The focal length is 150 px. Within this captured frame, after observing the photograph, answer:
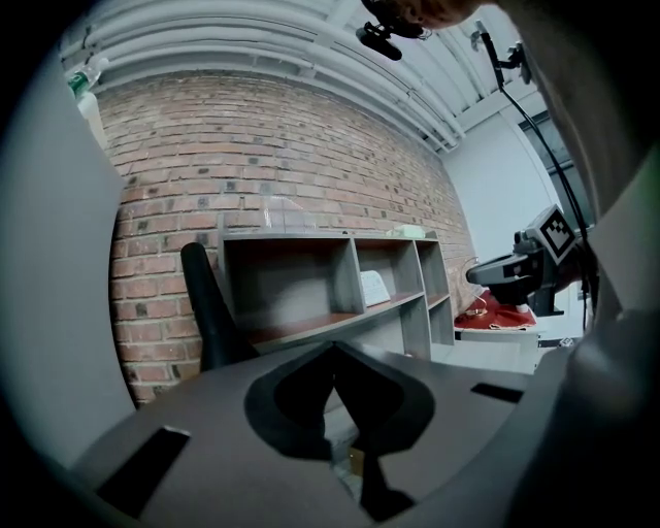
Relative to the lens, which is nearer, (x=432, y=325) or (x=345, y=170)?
(x=345, y=170)

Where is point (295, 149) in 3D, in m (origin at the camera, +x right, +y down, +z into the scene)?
(-0.147, -0.498, 0.568)

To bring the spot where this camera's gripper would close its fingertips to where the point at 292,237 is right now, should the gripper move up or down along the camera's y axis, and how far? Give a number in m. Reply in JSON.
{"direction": "up", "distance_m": 0.115}

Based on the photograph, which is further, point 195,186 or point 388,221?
point 388,221

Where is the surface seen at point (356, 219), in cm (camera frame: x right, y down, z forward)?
(11.2, -19.6, 64.0)

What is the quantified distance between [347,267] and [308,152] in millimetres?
549

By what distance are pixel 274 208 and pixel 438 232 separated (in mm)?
1165

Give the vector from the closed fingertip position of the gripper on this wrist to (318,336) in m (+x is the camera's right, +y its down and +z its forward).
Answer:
(-0.044, 0.169, 0.346)

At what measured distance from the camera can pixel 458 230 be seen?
4.245ft

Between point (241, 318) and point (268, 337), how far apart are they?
0.125m

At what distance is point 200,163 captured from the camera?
15.11 inches

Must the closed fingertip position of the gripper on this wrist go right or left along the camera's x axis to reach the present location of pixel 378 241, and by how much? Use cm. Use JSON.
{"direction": "right", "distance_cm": 15.9}

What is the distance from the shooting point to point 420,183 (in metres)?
1.052

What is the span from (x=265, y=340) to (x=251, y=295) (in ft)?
0.517

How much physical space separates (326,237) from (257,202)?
10.91 inches

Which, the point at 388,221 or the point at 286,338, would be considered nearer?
the point at 286,338

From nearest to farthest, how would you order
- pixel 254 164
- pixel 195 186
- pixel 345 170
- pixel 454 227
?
pixel 195 186 → pixel 254 164 → pixel 345 170 → pixel 454 227

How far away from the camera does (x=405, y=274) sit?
0.610 metres

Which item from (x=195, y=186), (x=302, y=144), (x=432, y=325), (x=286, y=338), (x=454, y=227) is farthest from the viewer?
(x=454, y=227)

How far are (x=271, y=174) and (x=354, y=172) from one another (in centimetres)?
40.7

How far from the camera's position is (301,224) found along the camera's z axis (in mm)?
386

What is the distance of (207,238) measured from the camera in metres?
0.376

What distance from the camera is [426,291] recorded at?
2.522 feet

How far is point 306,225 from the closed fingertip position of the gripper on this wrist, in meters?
0.330

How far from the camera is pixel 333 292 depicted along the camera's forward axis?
1.679 ft

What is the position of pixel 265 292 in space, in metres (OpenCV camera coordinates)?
(-0.180, 0.076, 0.414)

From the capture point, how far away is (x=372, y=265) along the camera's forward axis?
2.025 ft
